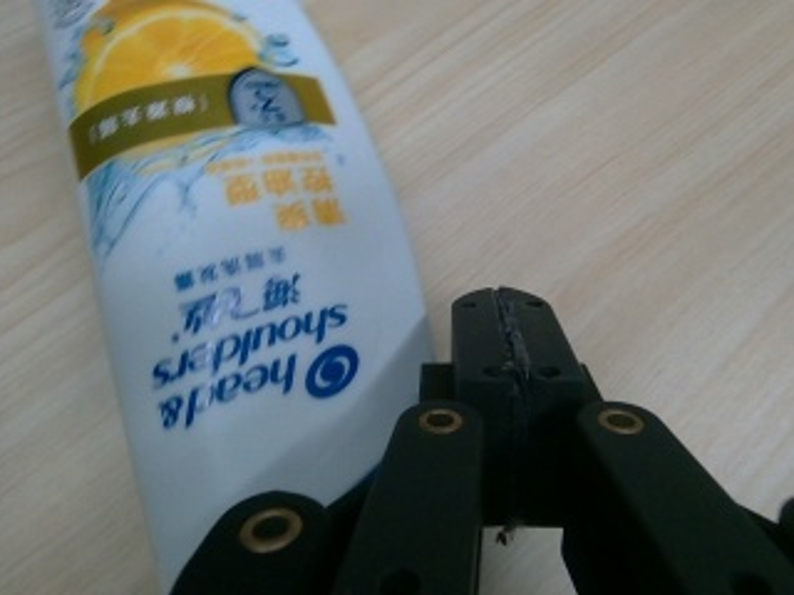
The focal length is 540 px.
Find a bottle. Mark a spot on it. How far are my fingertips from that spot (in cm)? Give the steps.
Where the fingertips would meet: pixel (495, 333), depth ≈ 11.4 cm
Bottle: pixel (318, 326), depth ≈ 11.0 cm
Ahead = object depth - fingertip depth = 11.0 - 11.4 = -0.4 cm
Right of the fingertips ≈ -3.6 cm
Down from the fingertips ≈ -0.2 cm
Total distance = √(ahead² + right² + down²) = √((-0.4)² + (-3.6)² + (-0.2)²) = 3.6 cm
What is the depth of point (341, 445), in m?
0.091
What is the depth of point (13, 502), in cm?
10.9
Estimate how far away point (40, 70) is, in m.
0.142
